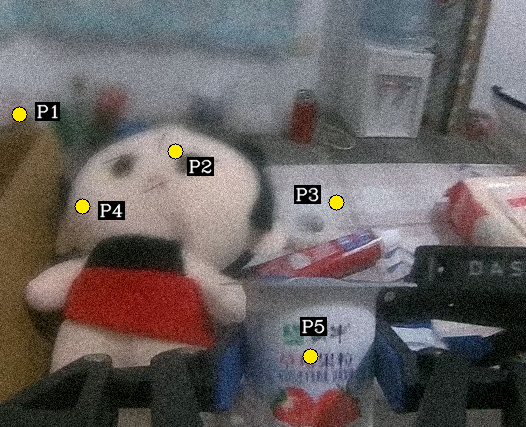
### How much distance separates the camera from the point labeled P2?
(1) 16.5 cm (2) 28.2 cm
(2)

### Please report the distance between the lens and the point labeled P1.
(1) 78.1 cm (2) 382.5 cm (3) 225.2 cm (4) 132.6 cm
(4)

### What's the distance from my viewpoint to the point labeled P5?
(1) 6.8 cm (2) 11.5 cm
(2)

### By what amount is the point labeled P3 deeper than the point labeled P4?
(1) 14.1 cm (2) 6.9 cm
(1)

